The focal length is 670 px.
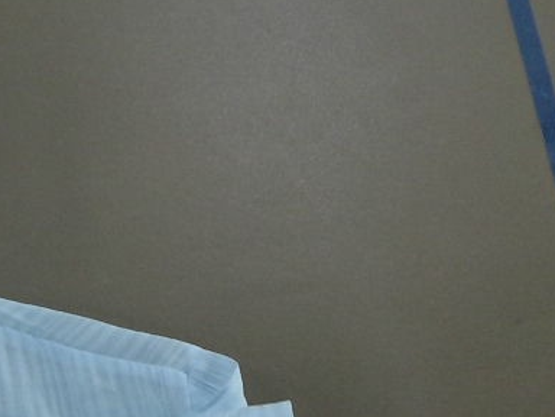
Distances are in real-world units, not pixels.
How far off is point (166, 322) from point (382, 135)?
11.9 centimetres

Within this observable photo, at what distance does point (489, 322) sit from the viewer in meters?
0.266

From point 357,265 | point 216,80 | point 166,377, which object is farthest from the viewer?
point 216,80

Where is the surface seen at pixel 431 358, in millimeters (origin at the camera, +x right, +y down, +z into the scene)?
(59, 58, 259)

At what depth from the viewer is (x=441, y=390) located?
0.256 meters

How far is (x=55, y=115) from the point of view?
28.0 centimetres

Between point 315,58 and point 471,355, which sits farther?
point 315,58

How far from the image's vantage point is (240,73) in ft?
0.963

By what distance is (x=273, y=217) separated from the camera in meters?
0.273

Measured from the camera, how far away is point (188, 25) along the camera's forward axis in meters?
0.299

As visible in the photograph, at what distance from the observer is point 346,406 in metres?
0.250

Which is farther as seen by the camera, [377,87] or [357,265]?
[377,87]

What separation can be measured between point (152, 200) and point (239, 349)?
2.77 inches

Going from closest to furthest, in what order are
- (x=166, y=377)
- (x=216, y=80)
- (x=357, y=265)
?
(x=166, y=377) → (x=357, y=265) → (x=216, y=80)

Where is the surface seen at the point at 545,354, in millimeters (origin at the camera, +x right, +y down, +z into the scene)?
(103, 56, 264)

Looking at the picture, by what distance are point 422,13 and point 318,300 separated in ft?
0.457

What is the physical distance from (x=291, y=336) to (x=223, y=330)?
0.026m

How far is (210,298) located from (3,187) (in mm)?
97

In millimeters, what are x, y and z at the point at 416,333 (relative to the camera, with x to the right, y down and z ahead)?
(54, 49, 262)

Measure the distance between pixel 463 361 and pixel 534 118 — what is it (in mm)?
110

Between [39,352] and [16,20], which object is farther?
[16,20]

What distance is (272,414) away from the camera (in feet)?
0.735

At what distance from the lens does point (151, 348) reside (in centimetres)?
24.7
